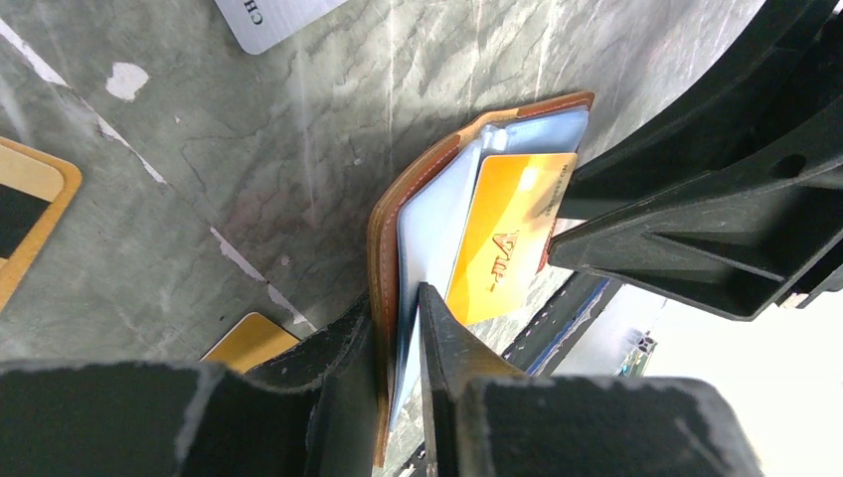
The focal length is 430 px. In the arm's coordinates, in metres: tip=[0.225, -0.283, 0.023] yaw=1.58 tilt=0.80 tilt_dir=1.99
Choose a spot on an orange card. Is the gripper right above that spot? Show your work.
Orange card: at (507, 238)
Spot straight below the gripper: (376, 271)
Offset right in the image ≈ 0.055 m
Offset up in the image ≈ -0.002 m
Image right, in the arm's axes = (cos(yaw), sin(yaw)) = (cos(1.58), sin(1.58)) = (-0.009, 1.000)
Image up, in the arm's axes = (-sin(yaw), cos(yaw)) = (-1.000, -0.009)
Move = offset right × image right + offset up × image up = 0.055 × (-0.009, 1.000) + (-0.002) × (-1.000, -0.009) = (0.002, 0.055) m
New position = tip + move = (0.225, -0.283) + (0.002, 0.055) = (0.227, -0.228) m
Distance to move = √(0.002² + 0.055²) = 0.055 m
Lined up (within 0.02 m)? 0.055 ≥ 0.02, so no
